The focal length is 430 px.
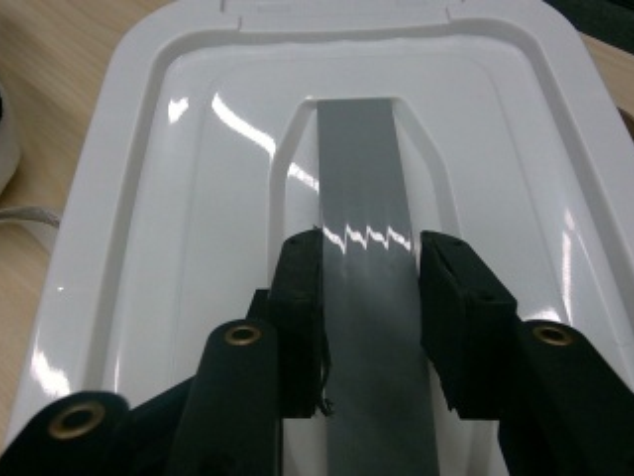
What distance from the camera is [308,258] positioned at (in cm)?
9.2

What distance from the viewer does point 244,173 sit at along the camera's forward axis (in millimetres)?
182

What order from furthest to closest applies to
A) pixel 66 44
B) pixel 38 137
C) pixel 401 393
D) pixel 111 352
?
pixel 66 44 → pixel 38 137 → pixel 111 352 → pixel 401 393

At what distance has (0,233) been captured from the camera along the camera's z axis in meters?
0.280

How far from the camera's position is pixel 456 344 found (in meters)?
0.078

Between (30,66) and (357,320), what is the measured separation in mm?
371

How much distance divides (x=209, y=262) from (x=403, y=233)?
0.079 metres

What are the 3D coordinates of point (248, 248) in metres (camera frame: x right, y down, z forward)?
(-0.026, 0.004, 0.167)

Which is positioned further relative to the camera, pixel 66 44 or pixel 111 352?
pixel 66 44

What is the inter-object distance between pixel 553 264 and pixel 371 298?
0.093 m

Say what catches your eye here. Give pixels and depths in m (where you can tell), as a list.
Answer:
- white lid (161,179): 0.182 m
- grey handle strip (357,169)

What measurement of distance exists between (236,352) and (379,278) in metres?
0.055

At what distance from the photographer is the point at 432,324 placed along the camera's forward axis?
9.1 centimetres

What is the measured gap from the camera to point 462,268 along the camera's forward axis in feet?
0.280

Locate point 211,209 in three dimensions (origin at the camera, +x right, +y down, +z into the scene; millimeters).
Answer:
(-43, -12, 176)

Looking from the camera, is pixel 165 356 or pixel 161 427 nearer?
pixel 161 427

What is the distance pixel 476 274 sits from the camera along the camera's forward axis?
8.3 centimetres

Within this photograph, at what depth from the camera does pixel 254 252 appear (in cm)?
16.6
